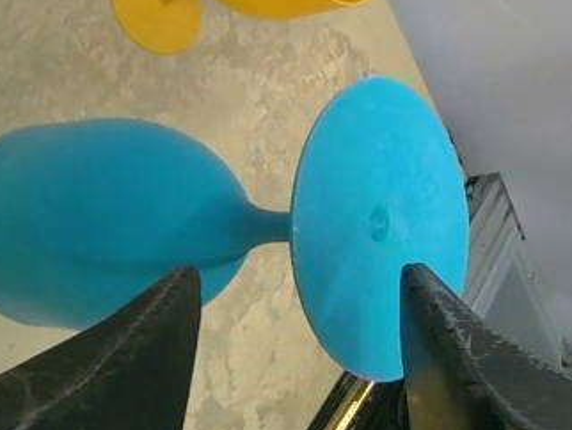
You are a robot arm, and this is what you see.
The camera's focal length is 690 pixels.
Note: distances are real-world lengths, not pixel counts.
The spot at (132,41) and the spot at (473,103) are 42.3 cm apart.
The spot at (132,41) lies at roughly 46.5 cm from the camera.
The distance of the spot at (318,290) from the spot at (276,6) is about 26.3 cm.
The estimated depth of the spot at (247,61) from the camera is 53.7 cm.
The spot at (267,57) lies at roughly 55.4 cm from the camera.
In camera coordinates, the spot at (318,290) has a depth of 15.3 cm.
Of the pair the spot at (473,103) and the spot at (276,6), the one farther out is the spot at (473,103).
